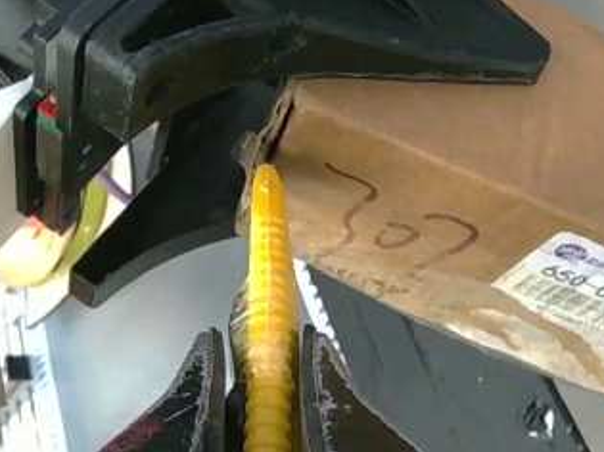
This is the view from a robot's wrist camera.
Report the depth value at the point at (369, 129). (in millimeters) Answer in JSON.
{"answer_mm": 177}
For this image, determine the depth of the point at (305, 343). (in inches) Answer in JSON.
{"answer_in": 5.2}
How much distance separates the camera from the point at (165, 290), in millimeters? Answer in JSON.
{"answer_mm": 627}
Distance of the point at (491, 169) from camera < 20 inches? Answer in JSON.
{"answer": true}
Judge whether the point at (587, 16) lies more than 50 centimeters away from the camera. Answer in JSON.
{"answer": false}
